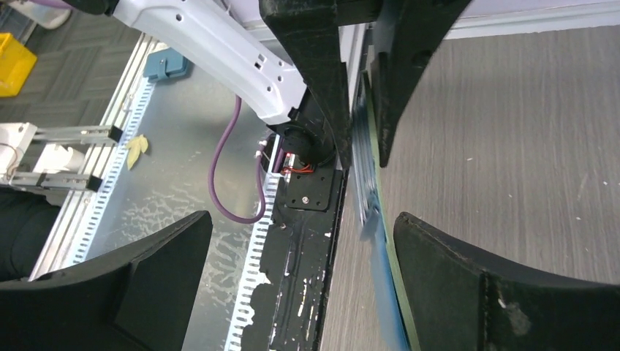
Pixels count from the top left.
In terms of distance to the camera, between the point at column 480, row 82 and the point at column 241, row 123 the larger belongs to the point at column 241, row 123.
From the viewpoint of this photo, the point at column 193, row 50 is 12 inches away.
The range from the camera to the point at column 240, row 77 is 13 inches.
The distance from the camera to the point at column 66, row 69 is 95 inches.
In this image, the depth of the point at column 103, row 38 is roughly 95 inches.
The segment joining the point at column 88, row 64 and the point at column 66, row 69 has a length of 9 inches.
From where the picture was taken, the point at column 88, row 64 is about 92 inches away.
